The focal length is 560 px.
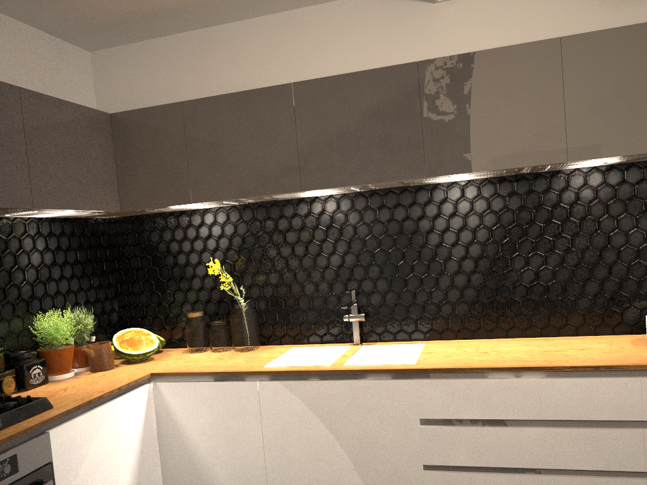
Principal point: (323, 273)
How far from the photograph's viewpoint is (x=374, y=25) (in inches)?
115

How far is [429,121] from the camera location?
2.54 m

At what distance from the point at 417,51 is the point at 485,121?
2.17 feet

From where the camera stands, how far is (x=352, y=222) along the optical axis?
119 inches

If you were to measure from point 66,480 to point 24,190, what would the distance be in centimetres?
122

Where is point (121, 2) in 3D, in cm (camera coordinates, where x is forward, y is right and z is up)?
(278, -100, 134)

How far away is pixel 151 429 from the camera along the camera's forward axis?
108 inches

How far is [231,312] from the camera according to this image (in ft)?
10.3

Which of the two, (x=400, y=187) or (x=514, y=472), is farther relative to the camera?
(x=400, y=187)

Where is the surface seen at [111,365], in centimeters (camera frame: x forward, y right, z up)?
(293, -111, -48)

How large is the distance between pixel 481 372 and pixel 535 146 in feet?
3.29

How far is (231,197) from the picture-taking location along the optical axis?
2841mm

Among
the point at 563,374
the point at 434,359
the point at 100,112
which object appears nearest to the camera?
the point at 563,374

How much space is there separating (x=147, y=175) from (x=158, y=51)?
85cm

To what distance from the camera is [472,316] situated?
290 centimetres

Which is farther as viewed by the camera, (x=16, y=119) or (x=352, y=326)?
(x=352, y=326)

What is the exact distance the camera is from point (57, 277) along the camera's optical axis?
3.01m

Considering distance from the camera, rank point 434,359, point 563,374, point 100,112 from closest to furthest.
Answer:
1. point 563,374
2. point 434,359
3. point 100,112

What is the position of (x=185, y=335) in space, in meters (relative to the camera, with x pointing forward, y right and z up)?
(3.37, -0.83, -0.38)

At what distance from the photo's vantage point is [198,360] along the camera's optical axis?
9.72 feet

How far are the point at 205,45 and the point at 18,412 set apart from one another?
218 centimetres

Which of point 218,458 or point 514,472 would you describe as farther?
point 218,458

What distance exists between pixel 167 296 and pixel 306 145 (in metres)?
1.33
